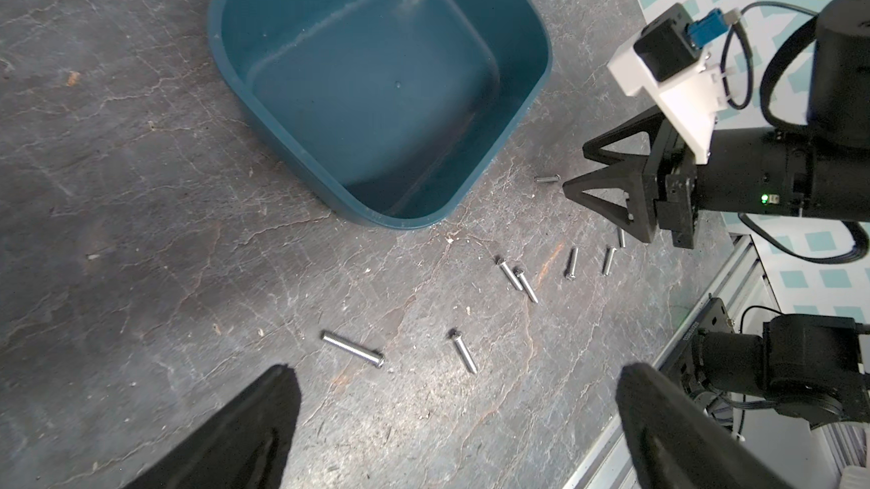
Question: how far r the fingers from the screw @ (454, 333)
Report lengths in cm.
Answer: 17 centimeters

